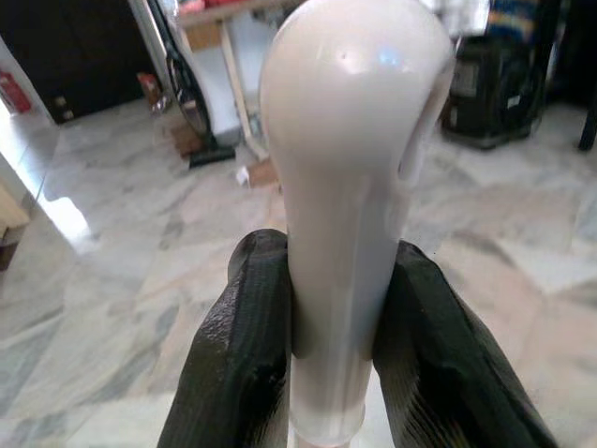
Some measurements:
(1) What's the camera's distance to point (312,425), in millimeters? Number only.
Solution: 105
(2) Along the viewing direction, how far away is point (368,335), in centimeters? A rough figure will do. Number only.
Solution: 8
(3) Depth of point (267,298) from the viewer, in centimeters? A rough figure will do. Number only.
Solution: 6
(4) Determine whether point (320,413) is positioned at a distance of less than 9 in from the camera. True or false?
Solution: True
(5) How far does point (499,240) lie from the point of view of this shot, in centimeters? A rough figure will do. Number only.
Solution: 115
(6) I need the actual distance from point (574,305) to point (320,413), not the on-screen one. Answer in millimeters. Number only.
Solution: 1092
